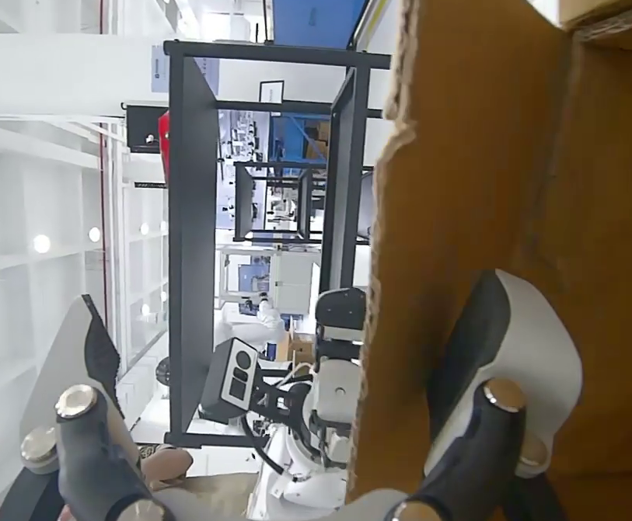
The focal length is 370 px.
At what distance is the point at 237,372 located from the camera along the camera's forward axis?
336mm

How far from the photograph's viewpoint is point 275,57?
0.69 m

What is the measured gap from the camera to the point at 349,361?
33.5 centimetres

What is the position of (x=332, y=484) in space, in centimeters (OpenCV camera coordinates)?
(1.4, 24.3, 39.6)

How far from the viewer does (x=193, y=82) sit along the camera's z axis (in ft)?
2.42

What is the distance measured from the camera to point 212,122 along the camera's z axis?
0.90 metres

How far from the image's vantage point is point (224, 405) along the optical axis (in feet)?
1.04

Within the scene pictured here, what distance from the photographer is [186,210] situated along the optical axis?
2.410ft

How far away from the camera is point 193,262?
0.80 m

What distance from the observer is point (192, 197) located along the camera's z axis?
0.77 metres
